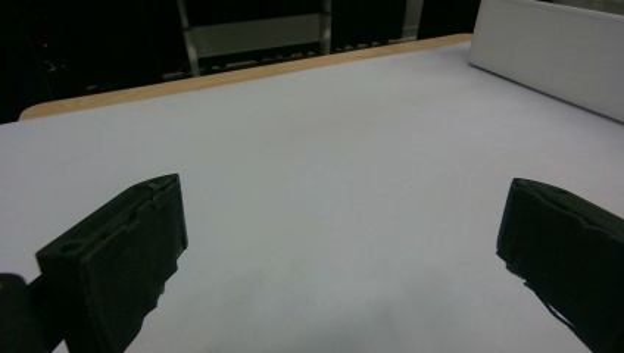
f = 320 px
Prompt: what is distance of pixel 65,121 to the camera
Response: 32.8cm.

Prompt: Find which of pixel 411,30 and pixel 440,168 lies farther from the camera.
Response: Pixel 411,30.

Prompt: Check which of pixel 511,18 and pixel 205,180 is farther from the camera.
Response: Pixel 511,18.

Prompt: How far from pixel 440,168 is pixel 511,18?
Response: 26.3cm.

Prompt: Would pixel 402,87 be more than 20cm from the camera in this shot? Yes or no?
Response: Yes.

Prompt: Please report the distance between the lens and pixel 50,191.
Response: 24.1cm.

Prompt: From pixel 50,191, how far is pixel 411,30?
Response: 292.5cm.

Prompt: Calculate the distance from pixel 205,180 to pixel 65,121.
Response: 19.5cm.

